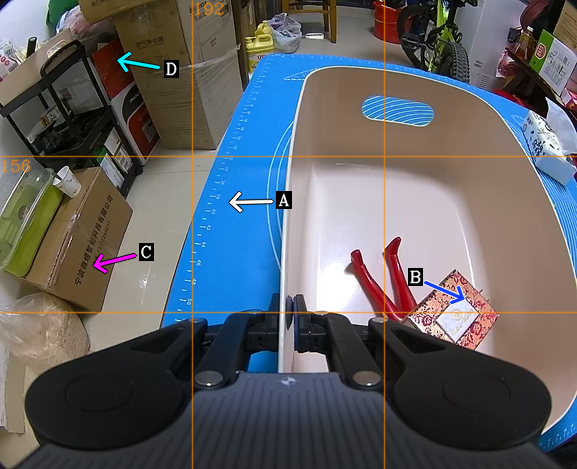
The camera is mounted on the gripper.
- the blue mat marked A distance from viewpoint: 27 centimeters
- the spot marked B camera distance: 16 centimeters
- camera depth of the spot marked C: 64 centimeters
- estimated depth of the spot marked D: 61 centimeters
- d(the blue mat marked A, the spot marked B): 23 centimeters
